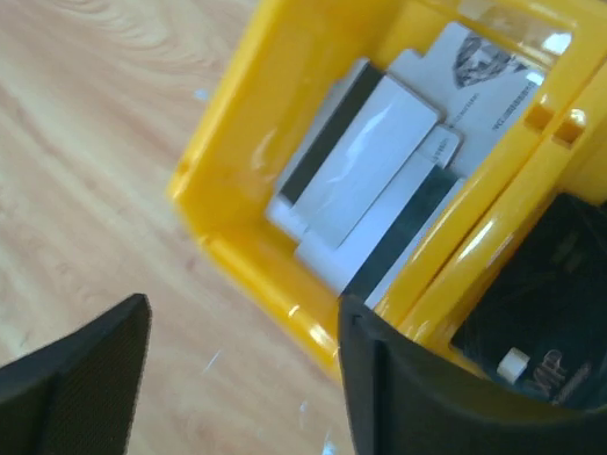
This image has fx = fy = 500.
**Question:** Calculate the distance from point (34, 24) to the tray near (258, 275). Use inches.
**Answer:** ~12.3 in

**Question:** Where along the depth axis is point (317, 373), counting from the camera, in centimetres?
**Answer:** ~28.8 cm

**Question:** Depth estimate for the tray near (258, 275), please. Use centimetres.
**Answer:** ~25.3 cm

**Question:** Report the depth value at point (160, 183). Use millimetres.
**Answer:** ~339 mm

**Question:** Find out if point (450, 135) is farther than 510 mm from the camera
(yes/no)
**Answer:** no

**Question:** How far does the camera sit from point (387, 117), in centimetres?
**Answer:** ~25.2 cm

